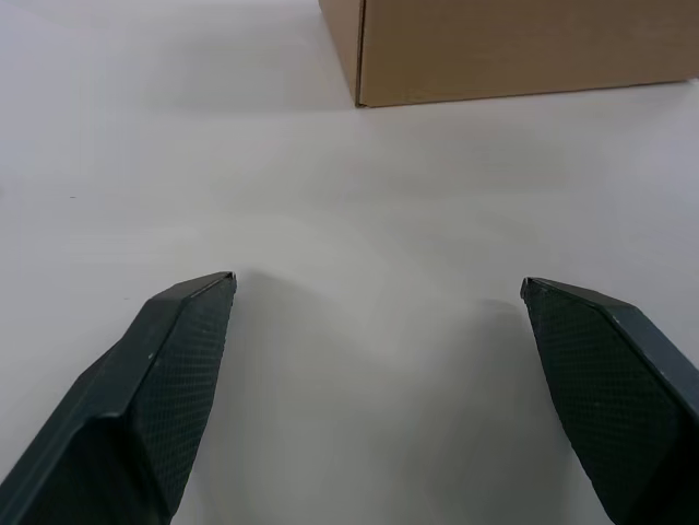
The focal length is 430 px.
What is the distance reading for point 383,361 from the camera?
9.5 centimetres

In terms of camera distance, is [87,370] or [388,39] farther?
[388,39]

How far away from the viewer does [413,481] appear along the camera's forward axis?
80 millimetres

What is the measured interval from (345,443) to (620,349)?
2.01 inches

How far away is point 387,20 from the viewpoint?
12.1cm

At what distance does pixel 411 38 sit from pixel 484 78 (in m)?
0.033

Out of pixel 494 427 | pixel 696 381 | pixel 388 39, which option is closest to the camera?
pixel 696 381

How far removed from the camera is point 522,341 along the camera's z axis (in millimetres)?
99

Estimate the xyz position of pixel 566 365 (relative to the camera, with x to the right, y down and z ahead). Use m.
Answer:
(0.041, 0.019, 0.080)

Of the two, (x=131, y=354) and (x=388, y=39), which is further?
(x=388, y=39)

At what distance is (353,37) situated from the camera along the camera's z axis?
13.2 centimetres

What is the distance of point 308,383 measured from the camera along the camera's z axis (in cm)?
9.1

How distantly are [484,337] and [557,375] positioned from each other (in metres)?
0.020

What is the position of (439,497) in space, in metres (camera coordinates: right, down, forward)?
(0.017, 0.043, 0.079)

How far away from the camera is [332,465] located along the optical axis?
81mm

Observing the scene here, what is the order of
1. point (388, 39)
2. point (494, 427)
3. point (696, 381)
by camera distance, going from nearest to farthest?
point (696, 381)
point (494, 427)
point (388, 39)

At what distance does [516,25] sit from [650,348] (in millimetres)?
109

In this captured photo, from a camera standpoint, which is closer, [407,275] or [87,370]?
[87,370]

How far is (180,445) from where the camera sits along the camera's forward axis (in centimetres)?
6.8

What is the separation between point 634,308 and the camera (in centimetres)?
7.1

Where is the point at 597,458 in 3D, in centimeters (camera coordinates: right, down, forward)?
(4.1, 3.2, 7.0)
